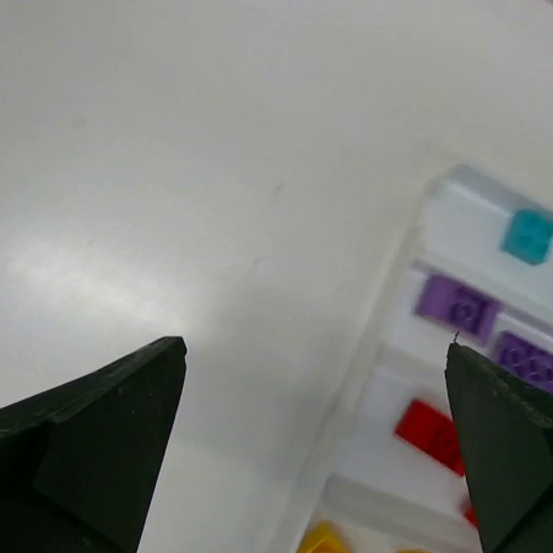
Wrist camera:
* **the red lego at (x=426, y=428) left-right relation to gripper:** right
* **forward TCP travel left to the red lego at (x=426, y=428) (cm):** 6.4
